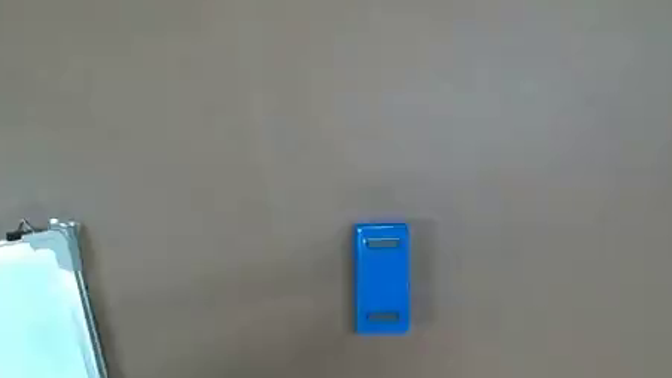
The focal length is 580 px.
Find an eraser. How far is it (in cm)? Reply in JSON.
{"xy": [382, 276], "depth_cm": 55.8}
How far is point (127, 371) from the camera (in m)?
0.607
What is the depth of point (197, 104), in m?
0.577
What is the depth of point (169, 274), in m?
0.596
